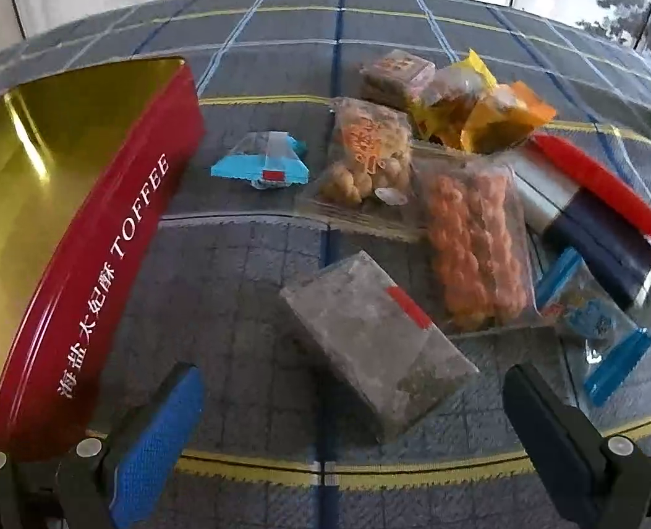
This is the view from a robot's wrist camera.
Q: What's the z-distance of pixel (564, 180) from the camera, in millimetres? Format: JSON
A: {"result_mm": 180}
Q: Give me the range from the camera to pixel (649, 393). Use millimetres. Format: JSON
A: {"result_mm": 125}
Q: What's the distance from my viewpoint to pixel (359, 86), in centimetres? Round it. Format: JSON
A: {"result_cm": 25}
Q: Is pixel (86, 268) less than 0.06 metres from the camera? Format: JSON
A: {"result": false}
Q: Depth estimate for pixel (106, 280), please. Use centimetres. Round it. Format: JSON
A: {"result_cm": 14}
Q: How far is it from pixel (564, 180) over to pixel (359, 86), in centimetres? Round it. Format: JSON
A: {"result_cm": 15}
